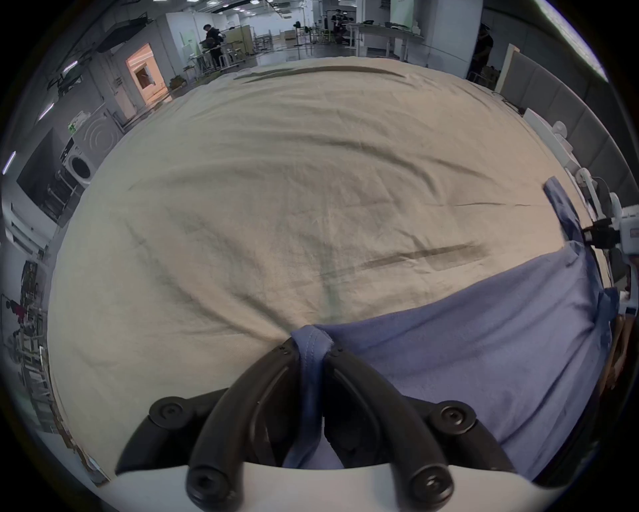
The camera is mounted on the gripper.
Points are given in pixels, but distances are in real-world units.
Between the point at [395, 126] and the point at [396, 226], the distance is 15 cm.
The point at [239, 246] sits 13 cm from the camera.
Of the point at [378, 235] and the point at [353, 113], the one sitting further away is the point at [353, 113].
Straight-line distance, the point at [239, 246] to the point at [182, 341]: 8 cm.
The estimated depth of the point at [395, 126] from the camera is 18 cm.
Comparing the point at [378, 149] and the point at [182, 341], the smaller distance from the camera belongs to the point at [182, 341].
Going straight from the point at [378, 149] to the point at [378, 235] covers 10 cm.
